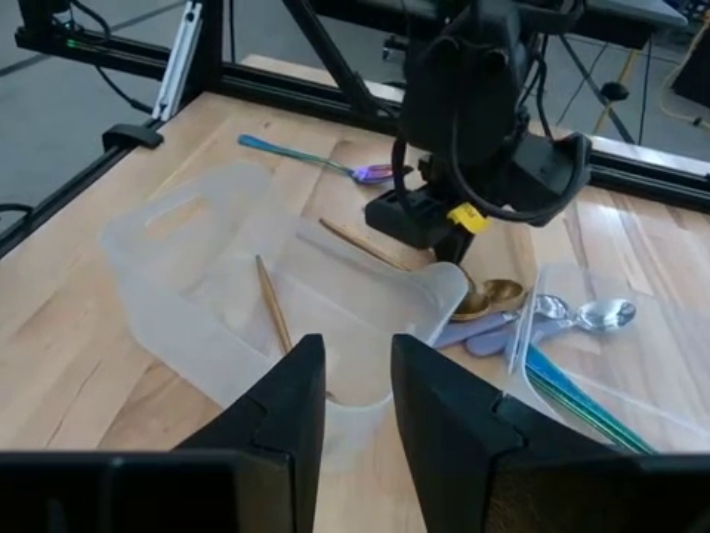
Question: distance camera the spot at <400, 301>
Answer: 15.9 in

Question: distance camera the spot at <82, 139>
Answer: 81.3 in

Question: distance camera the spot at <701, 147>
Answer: 136.6 in

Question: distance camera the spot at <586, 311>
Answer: 17.6 in

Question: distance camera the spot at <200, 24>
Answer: 23.4 in

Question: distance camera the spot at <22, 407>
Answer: 10.3 in

